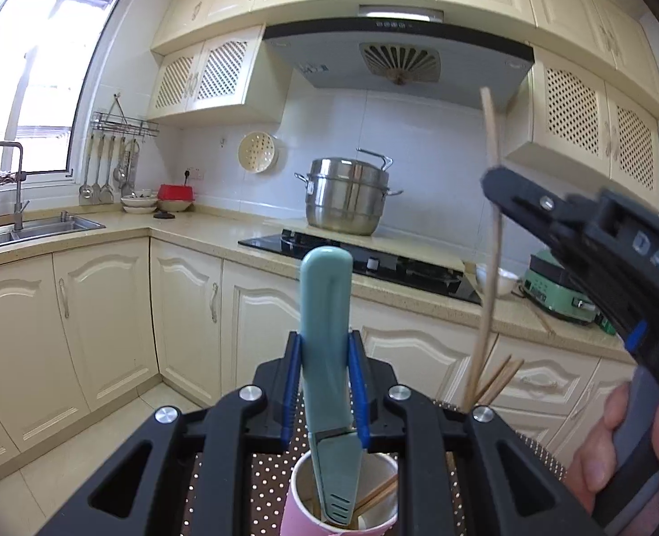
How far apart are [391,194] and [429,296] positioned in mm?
599

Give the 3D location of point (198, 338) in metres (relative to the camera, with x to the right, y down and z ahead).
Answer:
(-0.536, 0.289, 1.017)

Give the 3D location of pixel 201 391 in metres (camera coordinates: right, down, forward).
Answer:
(-0.593, 0.574, 1.098)

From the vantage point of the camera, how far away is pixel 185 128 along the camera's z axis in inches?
59.20

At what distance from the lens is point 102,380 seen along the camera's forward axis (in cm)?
82.6

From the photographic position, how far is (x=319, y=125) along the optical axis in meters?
1.248

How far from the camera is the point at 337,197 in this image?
908mm

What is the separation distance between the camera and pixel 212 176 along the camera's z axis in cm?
152.3

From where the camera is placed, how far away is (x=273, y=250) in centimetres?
90.1

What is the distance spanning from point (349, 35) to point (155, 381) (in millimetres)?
1734

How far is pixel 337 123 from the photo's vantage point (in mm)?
1216

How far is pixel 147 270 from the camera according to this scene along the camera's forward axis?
101.4 centimetres

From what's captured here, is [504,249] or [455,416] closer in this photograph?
[455,416]

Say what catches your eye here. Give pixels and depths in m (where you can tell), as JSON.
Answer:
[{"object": "pink paper cup", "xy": [306, 517]}, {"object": "steel steamer pot", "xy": [347, 196], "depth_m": 0.901}, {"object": "black cooktop", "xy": [365, 257], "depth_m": 0.913}, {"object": "sink", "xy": [27, 228]}, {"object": "teal knife", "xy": [327, 330], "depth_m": 0.119}, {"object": "beige countertop", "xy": [194, 228]}]

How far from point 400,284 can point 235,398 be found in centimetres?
72.5

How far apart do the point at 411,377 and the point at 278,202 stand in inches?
41.93

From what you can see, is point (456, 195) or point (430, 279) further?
point (456, 195)

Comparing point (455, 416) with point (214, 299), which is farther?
point (214, 299)
